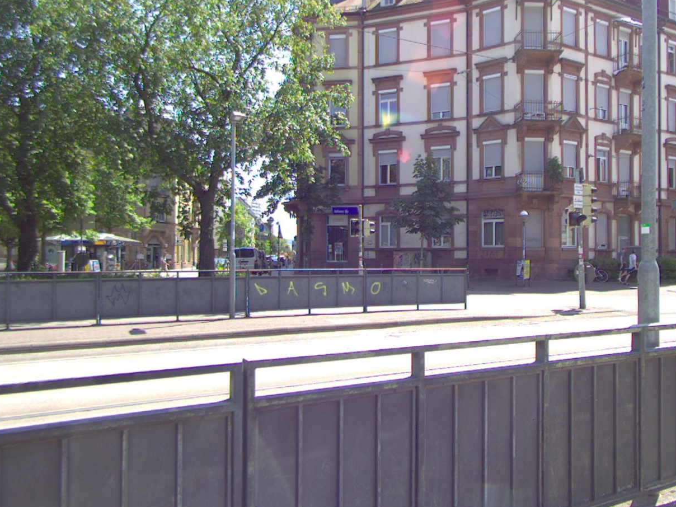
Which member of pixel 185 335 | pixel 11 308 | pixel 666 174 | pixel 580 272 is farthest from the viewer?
pixel 666 174

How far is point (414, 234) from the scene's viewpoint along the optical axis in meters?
32.9

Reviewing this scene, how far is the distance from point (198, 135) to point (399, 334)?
14045mm

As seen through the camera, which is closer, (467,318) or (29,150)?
(467,318)

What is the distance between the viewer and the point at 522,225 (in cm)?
2978

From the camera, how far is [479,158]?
3085cm

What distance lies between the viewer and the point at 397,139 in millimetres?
33247

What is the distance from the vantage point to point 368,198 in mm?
33948

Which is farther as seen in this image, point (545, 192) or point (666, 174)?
point (666, 174)

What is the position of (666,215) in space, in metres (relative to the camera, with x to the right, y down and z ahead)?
(21.34, -2.37, 34.42)

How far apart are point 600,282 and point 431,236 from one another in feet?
34.1

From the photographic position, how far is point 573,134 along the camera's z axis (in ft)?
99.5

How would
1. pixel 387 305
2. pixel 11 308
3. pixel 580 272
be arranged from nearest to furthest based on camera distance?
pixel 11 308, pixel 387 305, pixel 580 272

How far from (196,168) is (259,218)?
53.7ft

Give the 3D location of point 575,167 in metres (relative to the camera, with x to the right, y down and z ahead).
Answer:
(13.54, -4.70, 30.43)

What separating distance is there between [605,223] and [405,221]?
13.0m

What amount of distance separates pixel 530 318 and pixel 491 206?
1956 centimetres

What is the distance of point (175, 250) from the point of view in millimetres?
70588

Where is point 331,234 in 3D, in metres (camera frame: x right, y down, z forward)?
(-0.45, -1.42, 42.66)

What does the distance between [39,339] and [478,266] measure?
83.2 ft

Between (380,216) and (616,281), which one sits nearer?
(616,281)

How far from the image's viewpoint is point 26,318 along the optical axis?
1015 cm

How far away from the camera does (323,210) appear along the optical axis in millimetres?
34704
